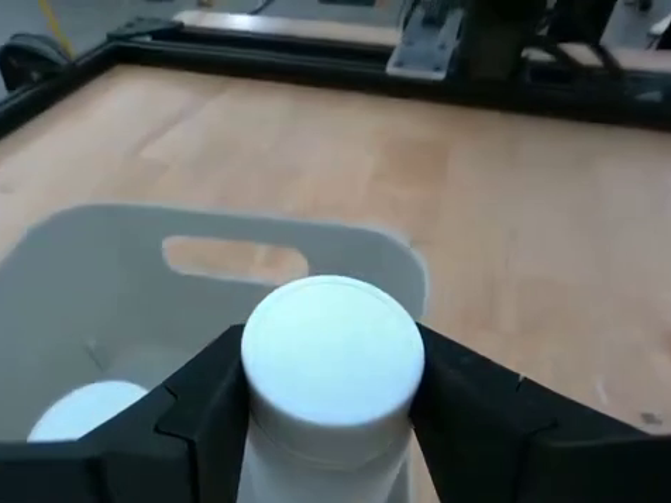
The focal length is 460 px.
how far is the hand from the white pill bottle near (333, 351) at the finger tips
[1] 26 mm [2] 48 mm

[1] 26 mm

